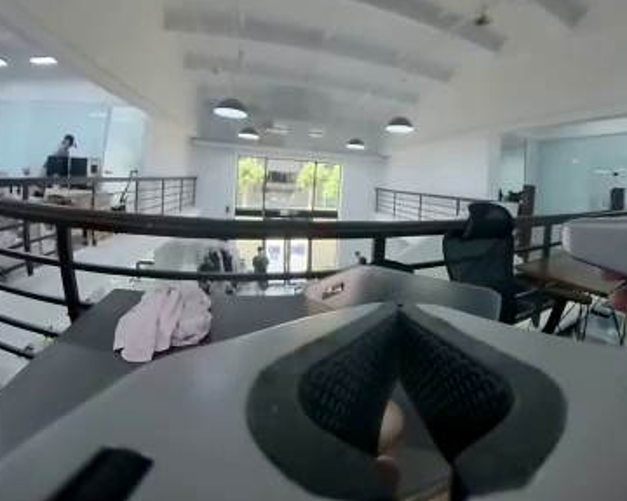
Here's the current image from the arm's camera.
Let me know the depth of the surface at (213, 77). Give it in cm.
Maybe 489.2 centimetres.
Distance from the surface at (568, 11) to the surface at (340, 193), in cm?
approx 662.8 centimetres
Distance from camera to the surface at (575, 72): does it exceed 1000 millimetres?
Yes
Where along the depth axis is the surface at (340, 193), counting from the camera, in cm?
Around 737.5 centimetres.
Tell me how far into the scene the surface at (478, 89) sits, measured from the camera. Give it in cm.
Maybe 353.8 centimetres.
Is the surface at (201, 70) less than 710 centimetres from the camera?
Yes
